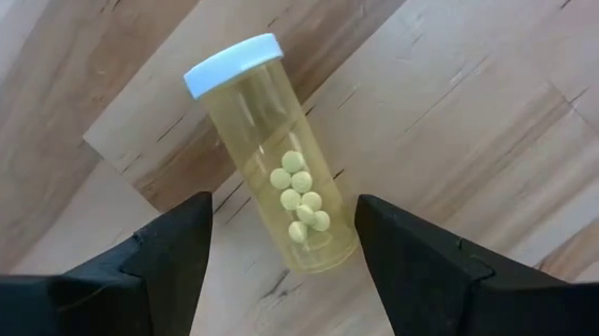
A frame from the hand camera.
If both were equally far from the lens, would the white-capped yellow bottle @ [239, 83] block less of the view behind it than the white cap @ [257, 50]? No.
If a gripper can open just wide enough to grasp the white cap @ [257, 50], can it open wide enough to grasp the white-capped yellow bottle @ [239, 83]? No.
